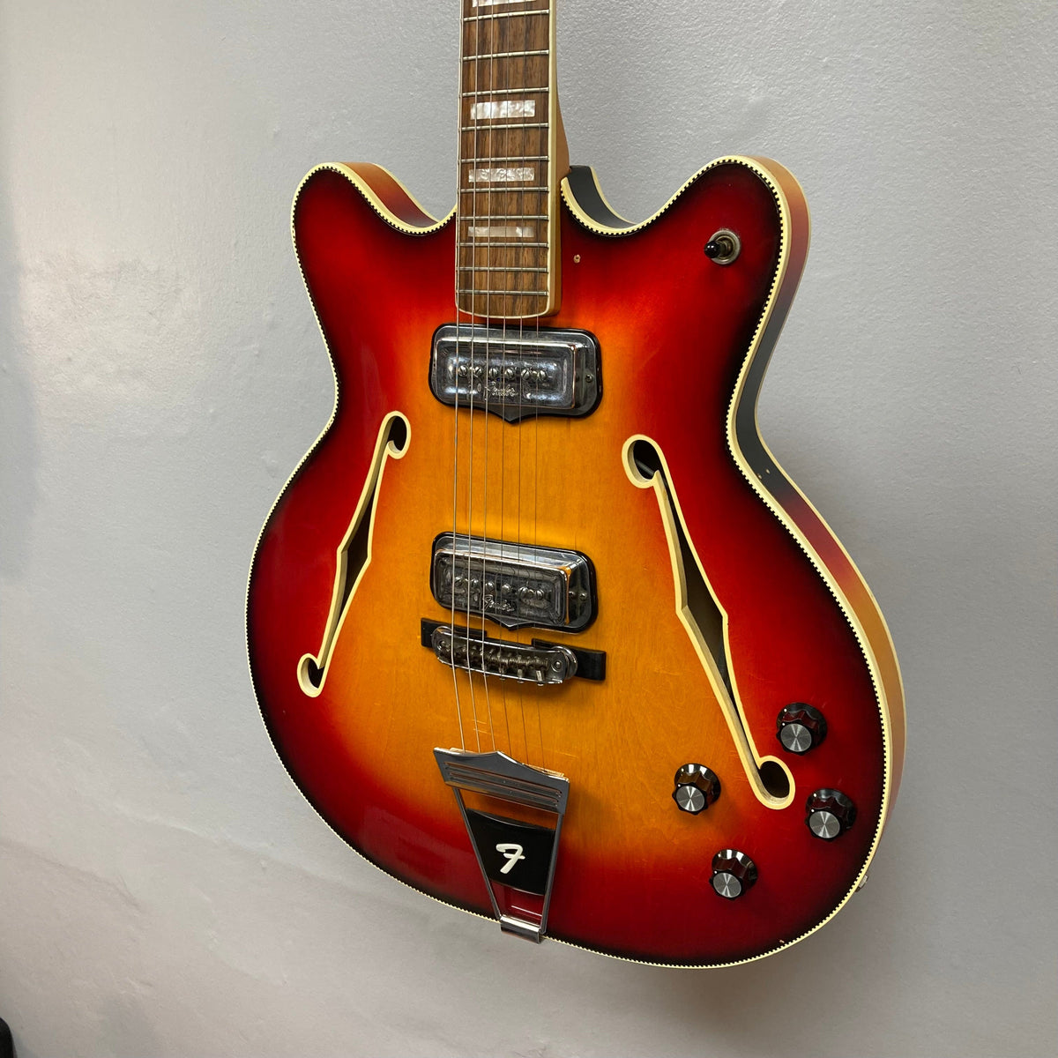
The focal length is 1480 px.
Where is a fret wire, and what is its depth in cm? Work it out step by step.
Position in the image: (496, 269)
Opposite edges: (457, 268), (547, 270)
Size in pixels = √((547 − 457)² + (270 − 268)²) = 90 px
Real size ≈ 5.1 cm
Distance from the camera = focal length × real size ÷ size in pixels = 1480 × 5.1 ÷ 90 = 83.9 cm
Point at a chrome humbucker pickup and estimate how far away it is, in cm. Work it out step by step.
Position in the image: (514, 370)
Opposite edges: (429, 364), (597, 376)
Size in pixels = √((597 − 429)² + (376 − 364)²) = 168 px
Real size ≈ 9.5 cm
Distance from the camera = focal length × real size ÷ size in pixels = 1480 × 9.5 ÷ 168 = 83.7 cm
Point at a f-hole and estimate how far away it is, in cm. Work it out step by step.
Position in the image: (704, 621)
Opposite edges: (638, 440), (774, 805)
Size in pixels = √((774 − 638)² + (805 − 440)²) = 390 px
Real size ≈ 21.5 cm
Distance from the camera = focal length × real size ÷ size in pixels = 1480 × 21.5 ÷ 390 = 81.6 cm
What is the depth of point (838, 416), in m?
0.94
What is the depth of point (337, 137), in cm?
106.9
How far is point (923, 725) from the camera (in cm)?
94.4
